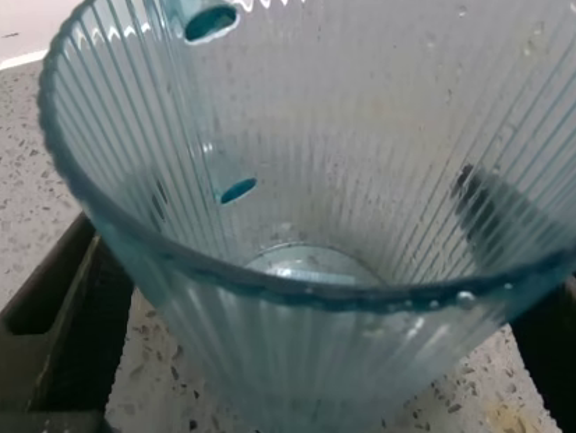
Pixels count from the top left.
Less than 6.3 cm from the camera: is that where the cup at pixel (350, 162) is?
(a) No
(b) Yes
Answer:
(a)
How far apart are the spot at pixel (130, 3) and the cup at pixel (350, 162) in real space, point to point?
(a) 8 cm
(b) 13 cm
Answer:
(a)
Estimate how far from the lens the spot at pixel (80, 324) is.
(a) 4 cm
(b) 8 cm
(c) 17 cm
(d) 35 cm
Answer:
(b)
